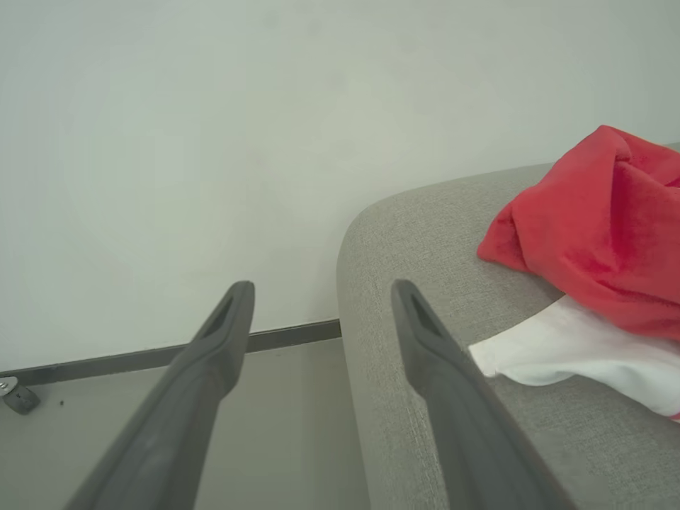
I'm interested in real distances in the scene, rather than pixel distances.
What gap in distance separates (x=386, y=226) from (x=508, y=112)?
0.815 ft

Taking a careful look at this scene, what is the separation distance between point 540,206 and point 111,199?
21.08 inches

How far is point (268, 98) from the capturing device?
1.451ft

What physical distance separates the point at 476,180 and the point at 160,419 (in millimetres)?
441

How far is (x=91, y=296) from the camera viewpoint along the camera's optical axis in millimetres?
585

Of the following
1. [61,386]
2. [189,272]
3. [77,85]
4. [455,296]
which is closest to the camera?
[455,296]

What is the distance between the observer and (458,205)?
0.375 meters

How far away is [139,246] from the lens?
54.1 centimetres

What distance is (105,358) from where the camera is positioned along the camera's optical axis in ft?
2.192

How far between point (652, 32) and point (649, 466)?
20.62 inches

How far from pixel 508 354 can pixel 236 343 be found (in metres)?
0.181

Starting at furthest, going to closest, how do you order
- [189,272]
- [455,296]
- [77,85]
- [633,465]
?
[189,272] > [77,85] > [455,296] > [633,465]

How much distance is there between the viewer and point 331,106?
1.485 ft

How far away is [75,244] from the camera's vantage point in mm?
530

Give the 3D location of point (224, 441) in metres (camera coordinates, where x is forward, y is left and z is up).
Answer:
(0.542, 0.191, -0.307)

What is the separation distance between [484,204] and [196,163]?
37.2 cm

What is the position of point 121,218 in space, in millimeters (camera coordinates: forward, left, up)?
(514, 326, 55)

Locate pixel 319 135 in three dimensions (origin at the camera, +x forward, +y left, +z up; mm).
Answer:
(471, 27, 158)

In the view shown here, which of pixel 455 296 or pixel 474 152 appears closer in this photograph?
pixel 455 296

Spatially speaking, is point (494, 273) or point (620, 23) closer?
point (494, 273)

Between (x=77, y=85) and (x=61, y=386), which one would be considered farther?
(x=61, y=386)

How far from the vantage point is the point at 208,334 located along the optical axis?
8.8cm

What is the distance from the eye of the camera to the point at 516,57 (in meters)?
0.436
